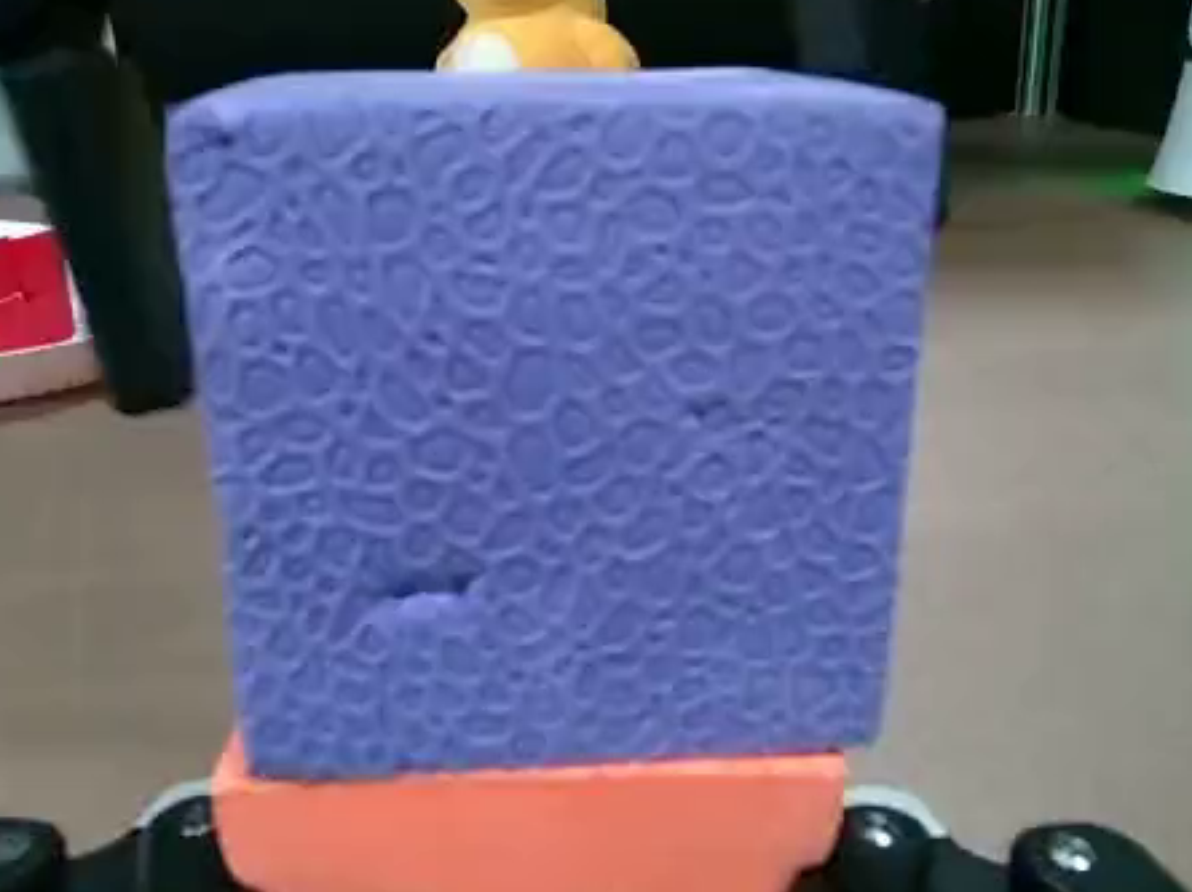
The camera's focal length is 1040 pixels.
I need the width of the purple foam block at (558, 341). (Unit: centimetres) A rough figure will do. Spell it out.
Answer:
Six centimetres.
